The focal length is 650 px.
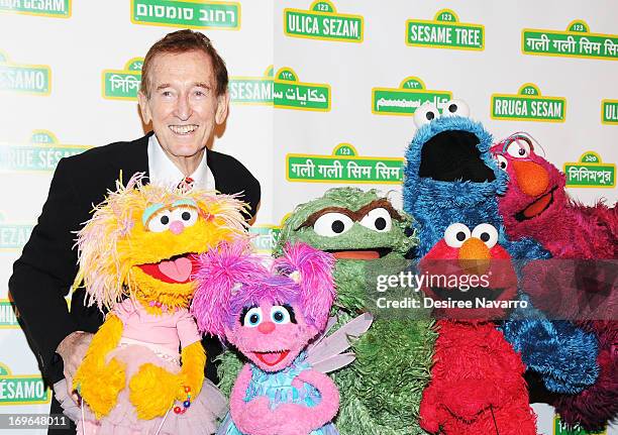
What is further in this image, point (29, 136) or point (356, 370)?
point (29, 136)

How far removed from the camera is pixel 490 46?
7.22ft

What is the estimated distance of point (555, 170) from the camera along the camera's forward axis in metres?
1.57

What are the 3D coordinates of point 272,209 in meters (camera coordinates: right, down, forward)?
(-0.12, -0.03, 2.04)

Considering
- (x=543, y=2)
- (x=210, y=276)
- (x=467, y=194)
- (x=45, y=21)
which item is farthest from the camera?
(x=543, y=2)

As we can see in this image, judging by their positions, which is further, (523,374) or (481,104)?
(481,104)

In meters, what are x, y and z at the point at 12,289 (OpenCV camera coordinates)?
(-0.64, 0.16, 1.40)

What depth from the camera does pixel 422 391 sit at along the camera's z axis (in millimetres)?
1367

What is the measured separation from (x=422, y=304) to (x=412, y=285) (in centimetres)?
4

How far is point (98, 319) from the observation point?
57.0 inches

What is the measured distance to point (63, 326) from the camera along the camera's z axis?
1.34 m

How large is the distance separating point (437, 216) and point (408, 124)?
0.79 metres

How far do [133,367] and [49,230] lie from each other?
1.29ft

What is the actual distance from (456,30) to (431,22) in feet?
0.30

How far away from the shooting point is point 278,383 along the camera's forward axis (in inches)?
47.9

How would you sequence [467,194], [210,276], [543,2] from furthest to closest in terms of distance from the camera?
[543,2], [467,194], [210,276]

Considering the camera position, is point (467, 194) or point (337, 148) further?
point (337, 148)

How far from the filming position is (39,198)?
1900 mm

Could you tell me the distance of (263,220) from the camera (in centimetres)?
204

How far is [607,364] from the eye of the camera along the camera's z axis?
156 cm

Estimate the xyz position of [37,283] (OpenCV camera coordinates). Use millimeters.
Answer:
(-580, 140, 1386)

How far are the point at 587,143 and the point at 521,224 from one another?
92cm

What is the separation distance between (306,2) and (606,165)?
1.20m
